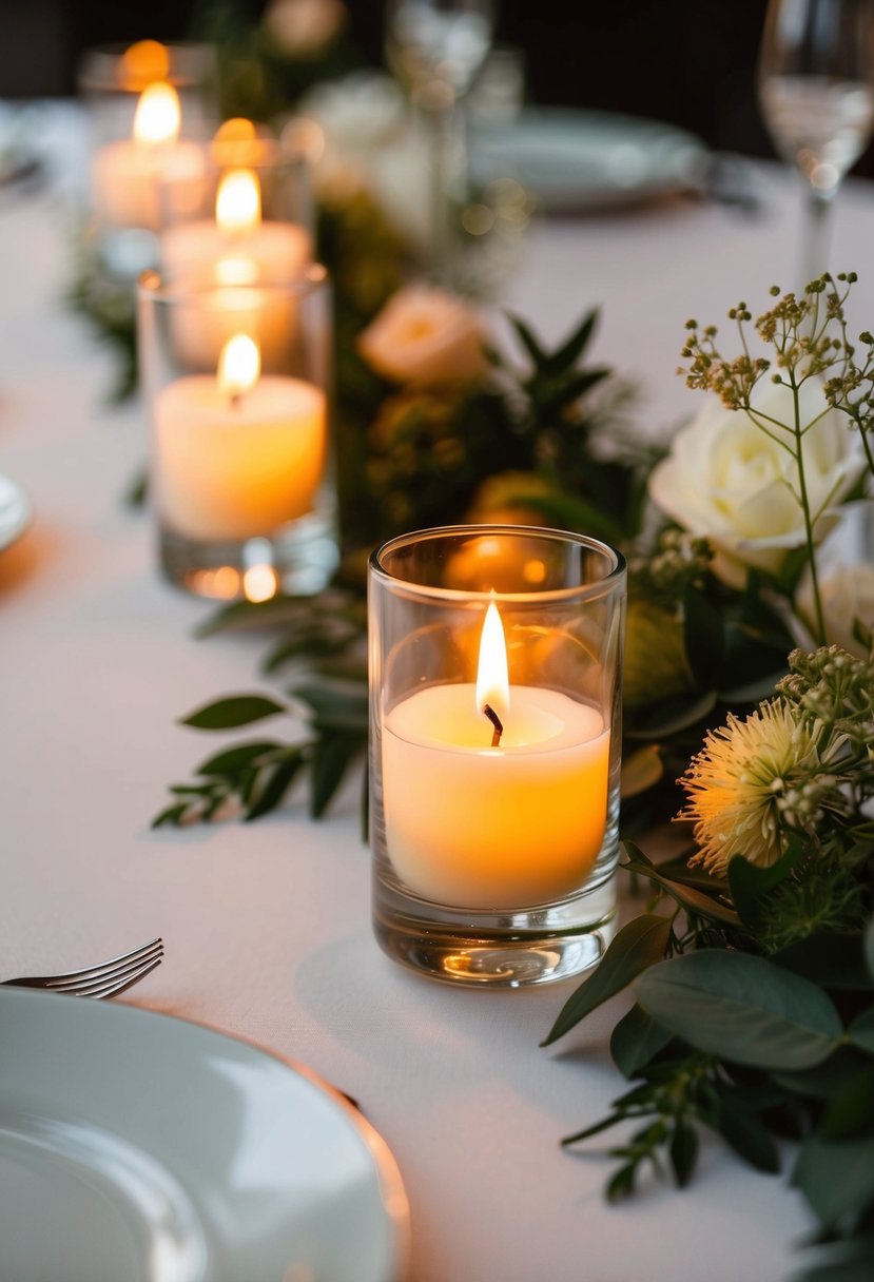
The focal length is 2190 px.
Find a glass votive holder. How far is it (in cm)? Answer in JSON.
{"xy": [494, 749], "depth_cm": 51.4}
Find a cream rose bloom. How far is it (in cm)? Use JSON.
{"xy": [755, 480], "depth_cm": 59.0}
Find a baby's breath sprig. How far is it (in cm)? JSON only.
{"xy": [791, 367], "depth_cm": 52.2}
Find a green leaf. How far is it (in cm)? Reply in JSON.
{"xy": [741, 1008], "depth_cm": 46.9}
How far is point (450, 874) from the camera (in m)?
0.52
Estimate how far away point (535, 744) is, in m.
0.52
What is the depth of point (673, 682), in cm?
59.7
